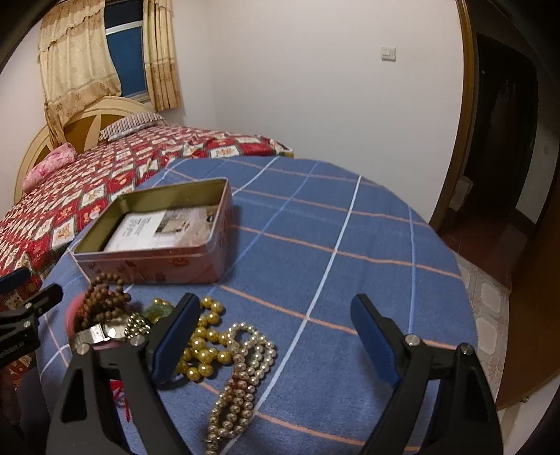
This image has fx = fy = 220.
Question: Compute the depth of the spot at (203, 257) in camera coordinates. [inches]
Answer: 7.4in

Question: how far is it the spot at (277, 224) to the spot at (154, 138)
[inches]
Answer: 42.2in

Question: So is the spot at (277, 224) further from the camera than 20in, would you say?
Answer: No

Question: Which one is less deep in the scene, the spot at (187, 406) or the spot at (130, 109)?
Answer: The spot at (187, 406)

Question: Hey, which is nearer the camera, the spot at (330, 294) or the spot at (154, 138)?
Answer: The spot at (330, 294)

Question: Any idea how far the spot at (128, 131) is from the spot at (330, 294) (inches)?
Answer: 80.7in

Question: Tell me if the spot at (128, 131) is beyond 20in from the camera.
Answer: Yes

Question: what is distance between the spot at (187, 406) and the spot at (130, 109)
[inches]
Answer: 95.4in

